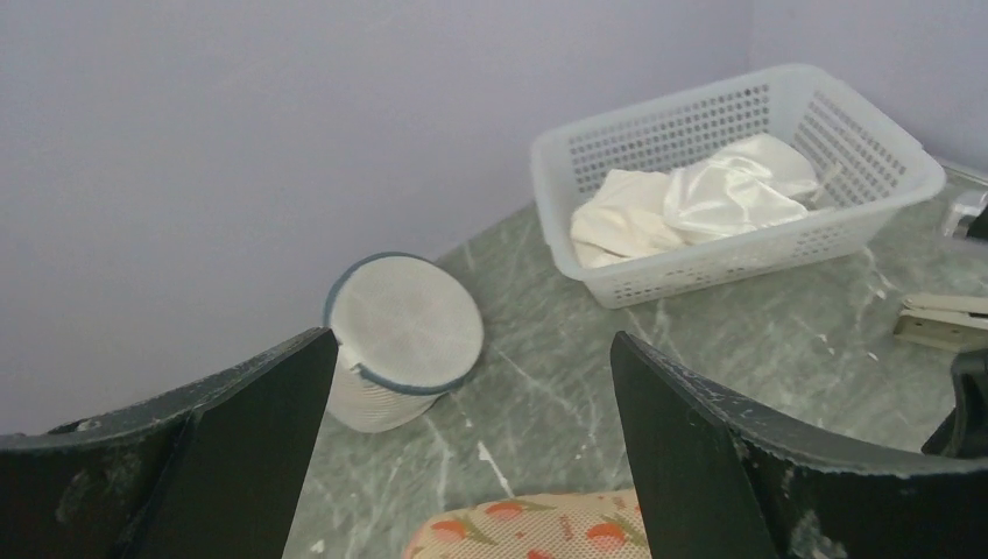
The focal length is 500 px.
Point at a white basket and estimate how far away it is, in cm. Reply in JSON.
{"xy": [790, 101], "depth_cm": 60.0}
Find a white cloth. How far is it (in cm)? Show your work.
Location: (656, 212)
Edge pixels: (571, 228), (812, 168)
Size in pixels = √((812 − 571)² + (228 − 168)²) = 248 px
Real size ≈ 28.3 cm
Distance = focal length × real size / size in pixels = 500 × 28.3 / 248 = 57.1 cm
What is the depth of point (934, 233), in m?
0.514
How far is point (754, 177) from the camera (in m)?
0.595
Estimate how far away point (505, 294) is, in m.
0.622
